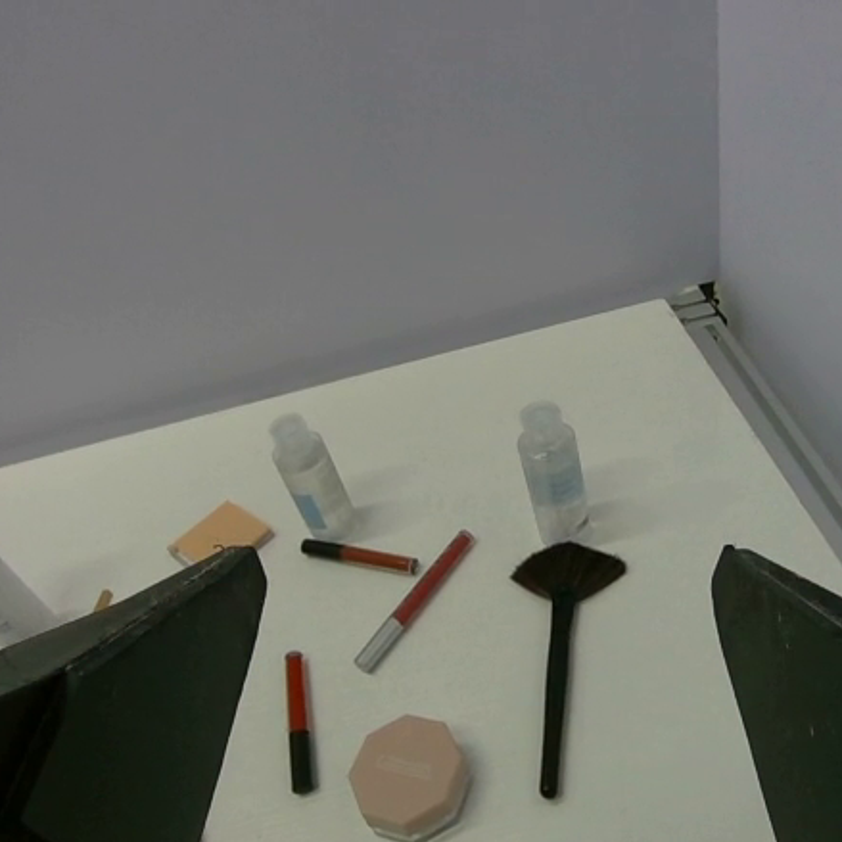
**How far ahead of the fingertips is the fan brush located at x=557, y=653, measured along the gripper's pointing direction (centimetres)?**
14.1 centimeters.

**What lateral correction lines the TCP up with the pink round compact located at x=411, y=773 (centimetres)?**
Left: 4.0 centimeters.

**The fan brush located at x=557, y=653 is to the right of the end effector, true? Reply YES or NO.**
YES.

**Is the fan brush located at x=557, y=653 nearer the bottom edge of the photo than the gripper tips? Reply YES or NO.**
YES.

